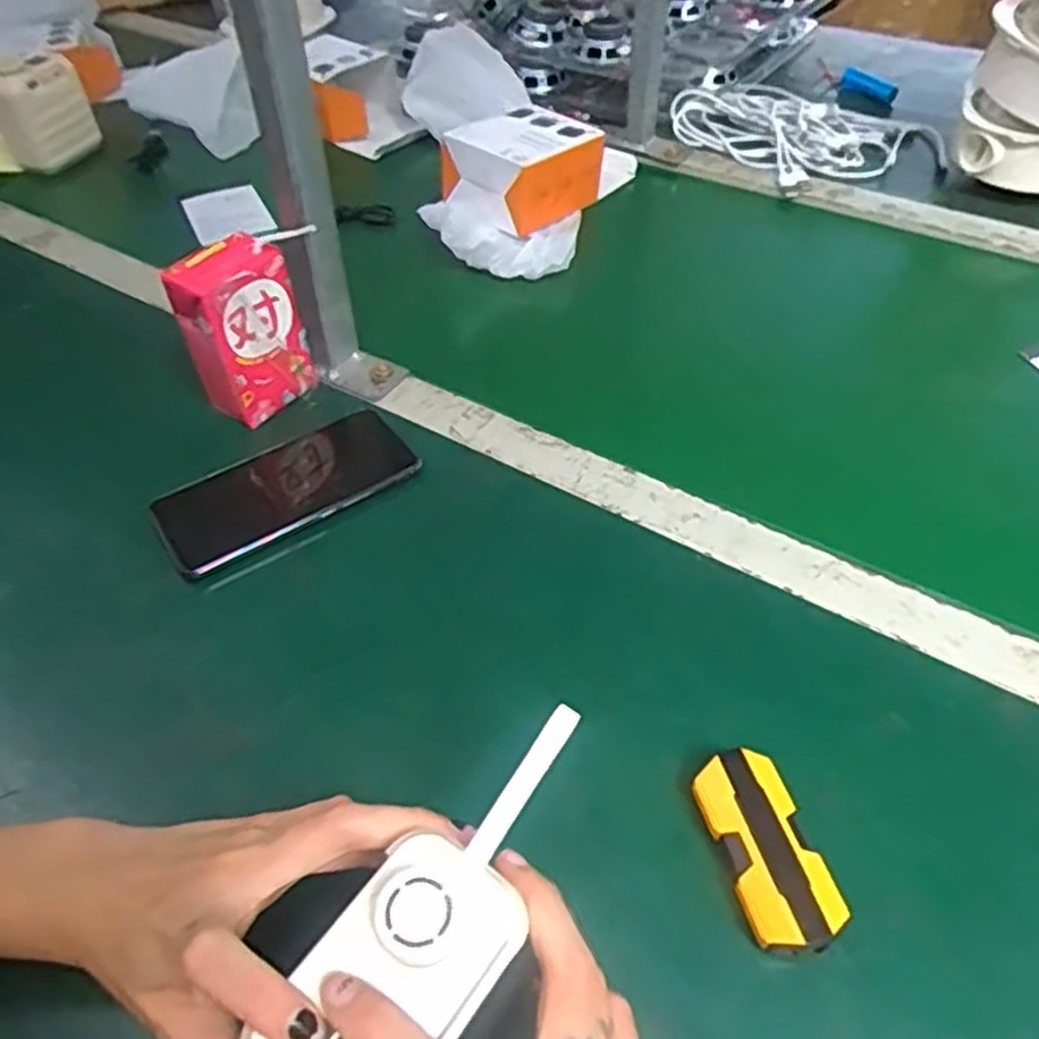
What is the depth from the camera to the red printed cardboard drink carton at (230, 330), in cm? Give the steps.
Edge pixels: (212, 244), (278, 412)
Actual size across the line of sight ≈ 11.9 cm
Size in the image = √((278 - 212)² + (412 - 244)²) = 180 px
Focal length ≈ 800 px
Distance = focal length × actual size / size in the image = 800 × 11.9 / 180 = 52.9 cm
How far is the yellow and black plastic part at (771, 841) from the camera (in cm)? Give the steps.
Edge pixels: (714, 754), (816, 951)
Actual size across the line of sight ≈ 9.4 cm
Size in the image = √((816 - 714)² + (951 - 754)²) = 222 px
Distance = focal length × actual size / size in the image = 800 × 9.4 / 222 = 33.9 cm
